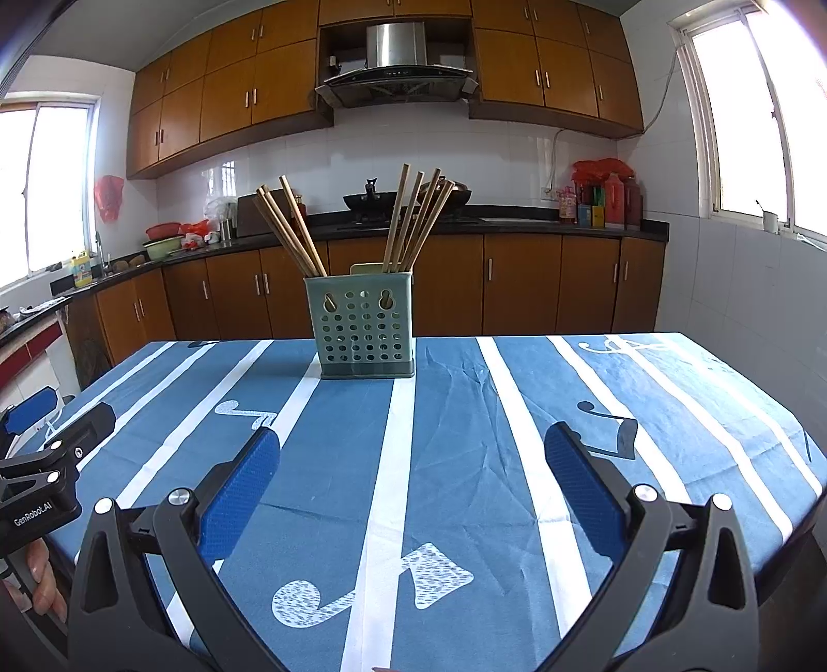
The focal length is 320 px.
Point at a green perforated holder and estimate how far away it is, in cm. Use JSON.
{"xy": [360, 314], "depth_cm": 39.1}
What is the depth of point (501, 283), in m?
1.535
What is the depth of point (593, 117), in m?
1.342
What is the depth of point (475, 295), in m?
1.563
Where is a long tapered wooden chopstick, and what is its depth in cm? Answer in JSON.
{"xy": [397, 246], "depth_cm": 35.1}
